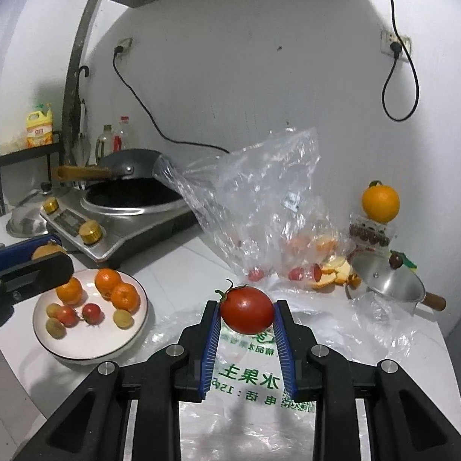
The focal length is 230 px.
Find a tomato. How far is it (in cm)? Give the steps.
Location: (246, 309)
Endpoints: (238, 332), (249, 286)
Size in the image = sqrt((249 - 238)^2 + (332 - 286)^2) = 47 px
True size: about 2.4 cm
Depth = focal length * true size / size in the image = 230 * 2.4 / 47 = 11.7 cm
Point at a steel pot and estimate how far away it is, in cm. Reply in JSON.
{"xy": [384, 275], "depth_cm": 36.3}
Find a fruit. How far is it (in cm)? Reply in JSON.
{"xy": [380, 199], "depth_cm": 45.7}
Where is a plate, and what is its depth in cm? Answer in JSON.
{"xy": [84, 345], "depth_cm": 22.1}
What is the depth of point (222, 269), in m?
0.442
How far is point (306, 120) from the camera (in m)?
0.560
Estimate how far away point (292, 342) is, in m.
0.085
